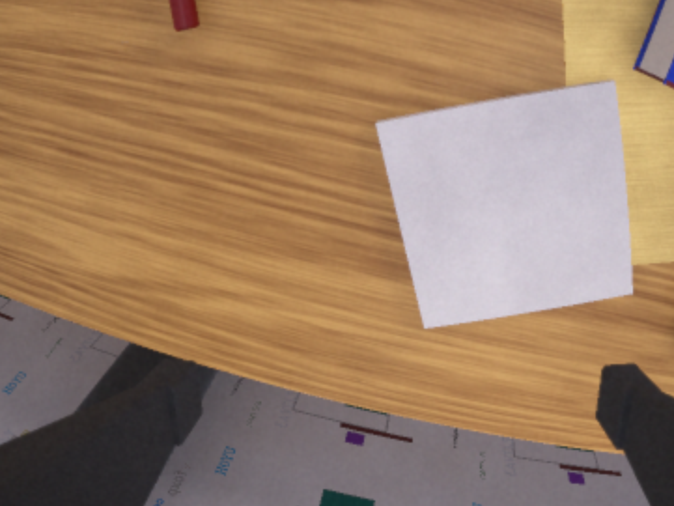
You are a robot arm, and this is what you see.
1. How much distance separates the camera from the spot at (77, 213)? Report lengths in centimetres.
approximately 25.8 centimetres
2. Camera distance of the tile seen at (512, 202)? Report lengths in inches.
approximately 8.3 inches
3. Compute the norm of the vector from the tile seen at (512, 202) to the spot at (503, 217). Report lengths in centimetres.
approximately 0.7 centimetres
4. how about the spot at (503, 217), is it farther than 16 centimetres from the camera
yes
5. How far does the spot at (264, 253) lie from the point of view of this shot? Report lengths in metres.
approximately 0.247 metres
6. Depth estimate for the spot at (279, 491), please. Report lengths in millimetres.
approximately 526 millimetres
